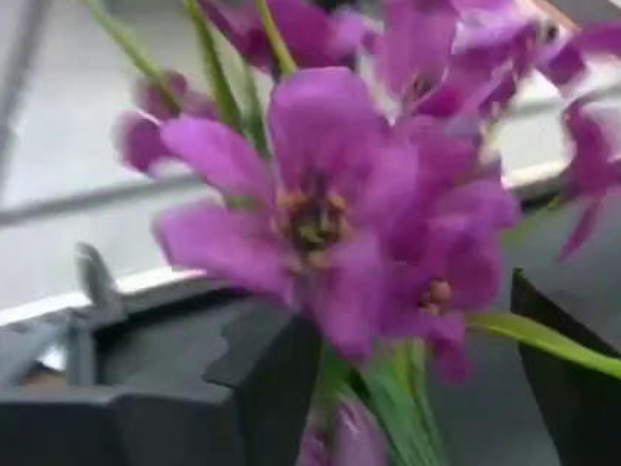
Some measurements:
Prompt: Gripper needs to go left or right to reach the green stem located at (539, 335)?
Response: right

